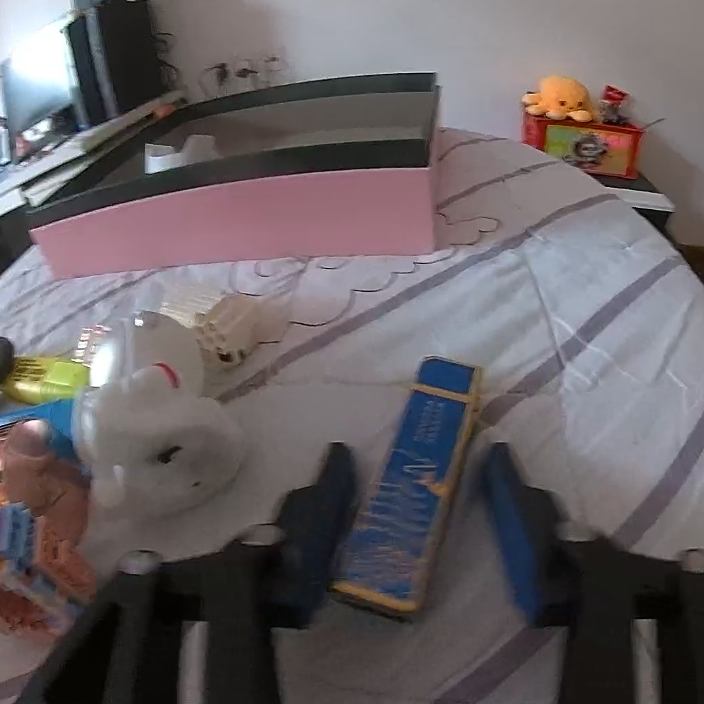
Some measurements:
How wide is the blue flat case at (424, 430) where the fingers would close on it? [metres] Around 0.019 m, I'd say.
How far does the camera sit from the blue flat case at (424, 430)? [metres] I'd estimate 0.111 m.
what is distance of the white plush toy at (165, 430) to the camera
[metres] The depth is 0.095 m.
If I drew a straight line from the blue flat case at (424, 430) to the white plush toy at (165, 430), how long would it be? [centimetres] roughly 7.0 cm
